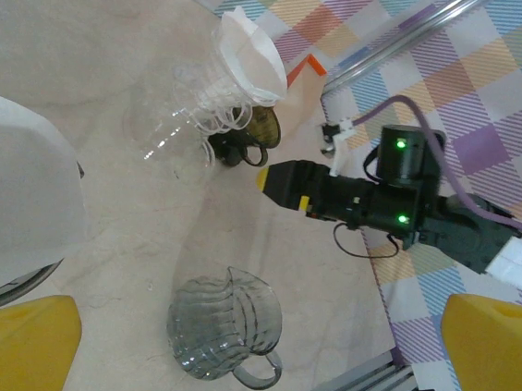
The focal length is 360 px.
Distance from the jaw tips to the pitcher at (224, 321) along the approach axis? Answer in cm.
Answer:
18.5 centimetres.
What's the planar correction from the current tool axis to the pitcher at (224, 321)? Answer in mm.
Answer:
Left: 32 millimetres; down: 206 millimetres.
